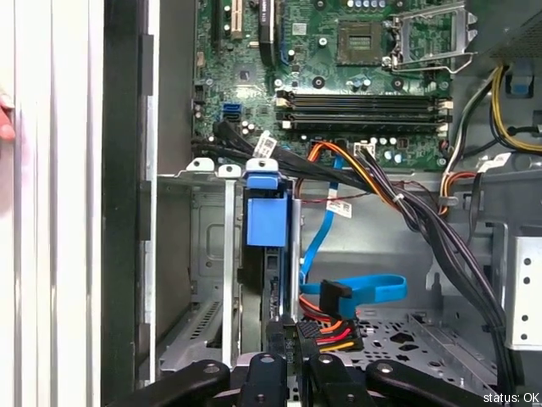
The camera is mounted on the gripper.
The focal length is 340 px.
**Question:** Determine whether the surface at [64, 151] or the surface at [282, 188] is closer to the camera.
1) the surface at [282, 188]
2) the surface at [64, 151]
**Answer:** 1) the surface at [282, 188]

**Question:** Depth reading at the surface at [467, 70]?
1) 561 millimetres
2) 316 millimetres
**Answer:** 2) 316 millimetres

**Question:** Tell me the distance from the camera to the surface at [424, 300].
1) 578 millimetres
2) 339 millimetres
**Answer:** 2) 339 millimetres

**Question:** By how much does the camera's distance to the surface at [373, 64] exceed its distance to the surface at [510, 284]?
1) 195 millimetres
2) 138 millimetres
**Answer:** 2) 138 millimetres

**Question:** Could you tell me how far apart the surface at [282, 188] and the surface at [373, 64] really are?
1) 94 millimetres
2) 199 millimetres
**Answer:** 2) 199 millimetres

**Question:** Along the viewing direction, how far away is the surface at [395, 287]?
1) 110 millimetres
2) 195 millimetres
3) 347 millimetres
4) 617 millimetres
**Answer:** 2) 195 millimetres

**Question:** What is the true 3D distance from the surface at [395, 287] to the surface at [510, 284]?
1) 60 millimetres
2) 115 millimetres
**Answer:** 1) 60 millimetres

